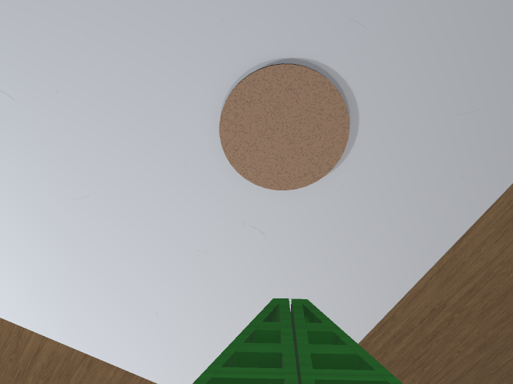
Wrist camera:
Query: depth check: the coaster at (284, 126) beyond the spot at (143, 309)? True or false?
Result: False
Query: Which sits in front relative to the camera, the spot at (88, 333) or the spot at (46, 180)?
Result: spot at (46, 180)
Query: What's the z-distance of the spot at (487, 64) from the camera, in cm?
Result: 28.7
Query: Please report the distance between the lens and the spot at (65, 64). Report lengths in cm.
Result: 29.0
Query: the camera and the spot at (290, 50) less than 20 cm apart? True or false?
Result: False
